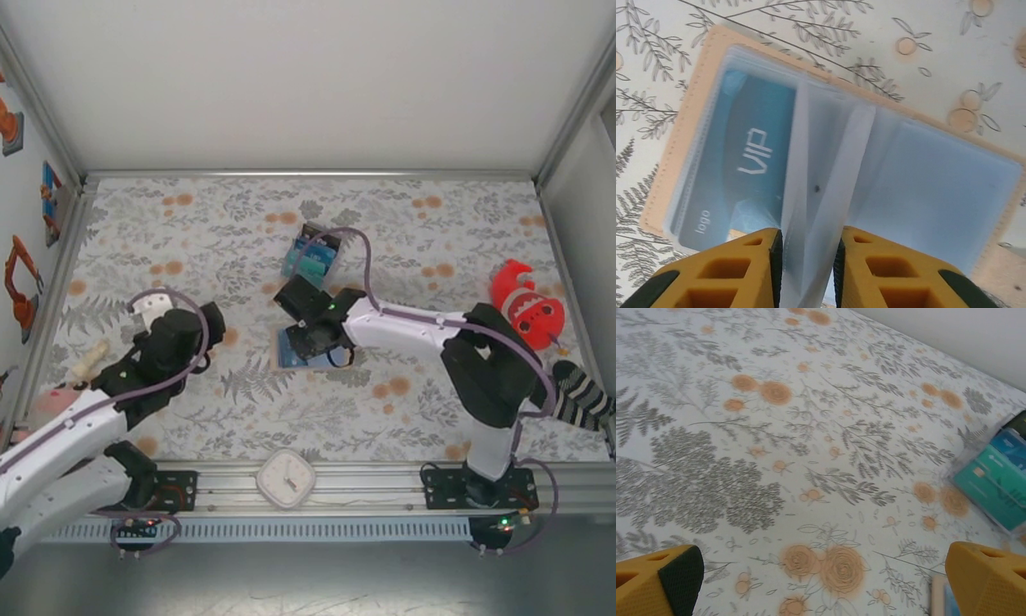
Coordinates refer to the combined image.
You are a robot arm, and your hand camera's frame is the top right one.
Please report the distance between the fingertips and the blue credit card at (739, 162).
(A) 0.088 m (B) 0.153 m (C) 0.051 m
C
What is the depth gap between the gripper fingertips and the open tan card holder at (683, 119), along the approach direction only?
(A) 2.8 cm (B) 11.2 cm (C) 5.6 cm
C
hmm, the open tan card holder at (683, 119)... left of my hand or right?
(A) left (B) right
A
